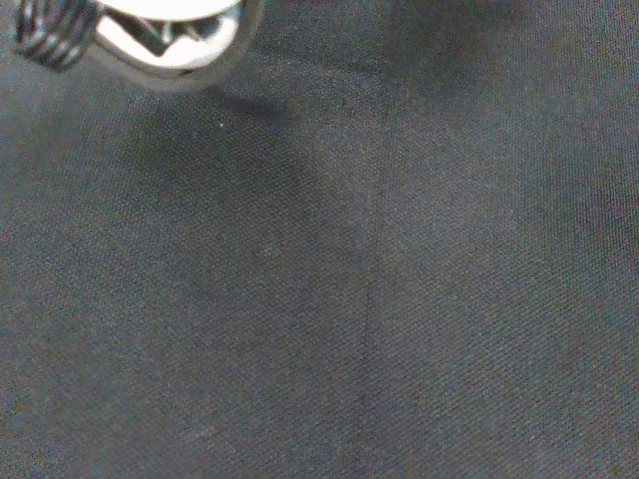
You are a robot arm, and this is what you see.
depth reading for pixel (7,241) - 118 millimeters
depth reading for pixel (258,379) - 114 millimeters
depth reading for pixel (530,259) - 130 millimeters
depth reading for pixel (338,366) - 117 millimeters
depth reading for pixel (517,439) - 115 millimeters
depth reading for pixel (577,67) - 151 millimeters
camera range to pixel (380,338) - 120 millimeters
